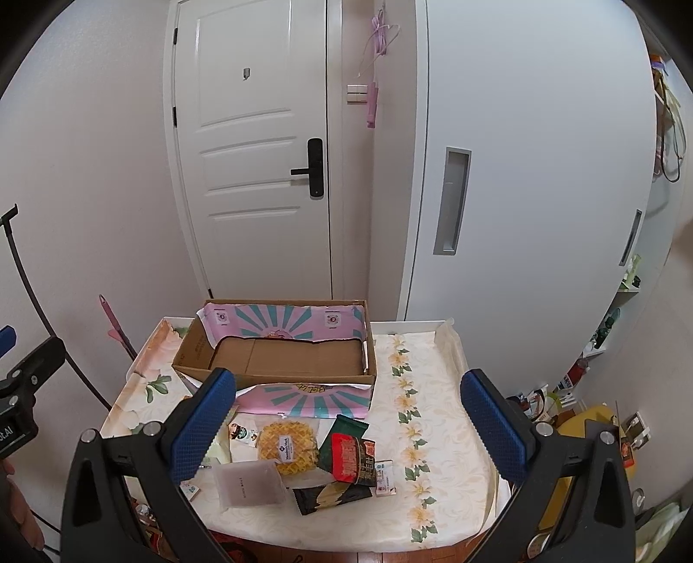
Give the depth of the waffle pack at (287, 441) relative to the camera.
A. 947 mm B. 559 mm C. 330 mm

C

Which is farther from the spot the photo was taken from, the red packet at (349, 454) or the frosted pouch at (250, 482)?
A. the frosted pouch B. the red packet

B

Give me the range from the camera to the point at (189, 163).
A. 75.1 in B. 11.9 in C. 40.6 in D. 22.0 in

C

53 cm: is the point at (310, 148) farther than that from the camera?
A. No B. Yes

B

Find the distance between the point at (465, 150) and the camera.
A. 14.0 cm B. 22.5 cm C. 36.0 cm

C

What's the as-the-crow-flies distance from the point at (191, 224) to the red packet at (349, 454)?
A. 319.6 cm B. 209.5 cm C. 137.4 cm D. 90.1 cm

C

